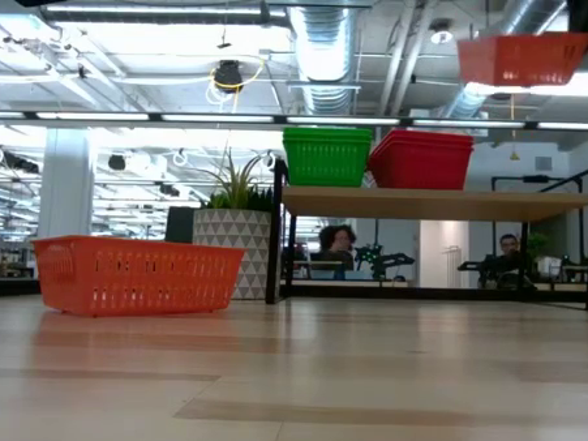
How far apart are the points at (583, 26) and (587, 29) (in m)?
0.006
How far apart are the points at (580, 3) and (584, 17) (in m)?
0.027
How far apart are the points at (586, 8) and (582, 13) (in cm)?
1.1
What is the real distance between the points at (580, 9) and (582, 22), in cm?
1.9
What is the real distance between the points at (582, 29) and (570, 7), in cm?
3.6
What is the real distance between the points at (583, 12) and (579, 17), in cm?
0.9
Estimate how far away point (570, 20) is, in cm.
48.2
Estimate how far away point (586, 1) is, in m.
0.454
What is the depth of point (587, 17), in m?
0.456
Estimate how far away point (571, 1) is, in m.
0.477
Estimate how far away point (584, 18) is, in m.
0.458
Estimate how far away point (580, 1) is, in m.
0.472
